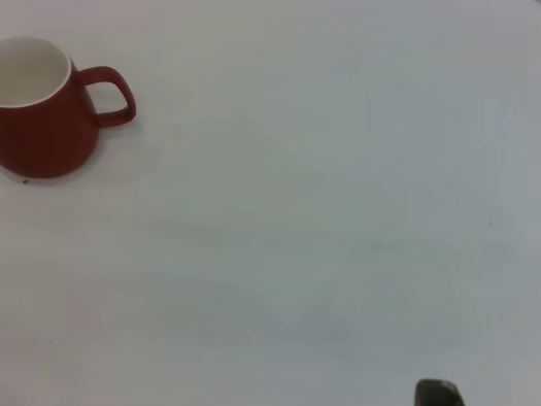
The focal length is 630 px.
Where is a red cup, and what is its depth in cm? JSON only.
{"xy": [52, 123], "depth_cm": 48.8}
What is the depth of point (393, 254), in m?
0.540
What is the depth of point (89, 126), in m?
0.534
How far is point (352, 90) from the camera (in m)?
0.632
